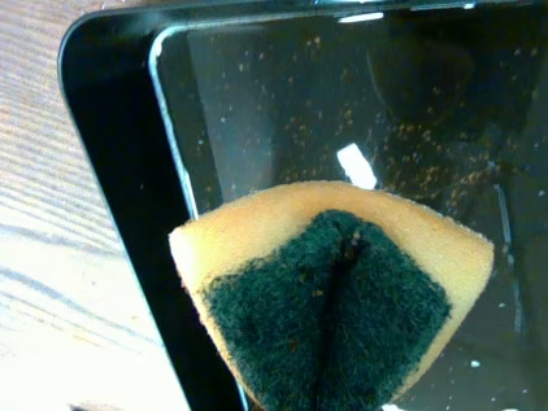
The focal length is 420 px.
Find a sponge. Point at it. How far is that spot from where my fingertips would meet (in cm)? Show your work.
Where the fingertips would meet: at (310, 382), depth ≈ 9.5 cm
Sponge: at (333, 274), depth ≈ 7.1 cm
Forward = object depth - fingertip depth = 7.1 - 9.5 = -2.4 cm
Right of the fingertips ≈ 0.4 cm
Down from the fingertips ≈ -2.7 cm
Total distance = sqrt(forward^2 + right^2 + down^2) = sqrt((-2.4)^2 + 0.4^2 + (-2.7)^2) = 3.6 cm
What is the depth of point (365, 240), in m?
0.07
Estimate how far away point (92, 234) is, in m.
0.23
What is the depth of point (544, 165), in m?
0.14
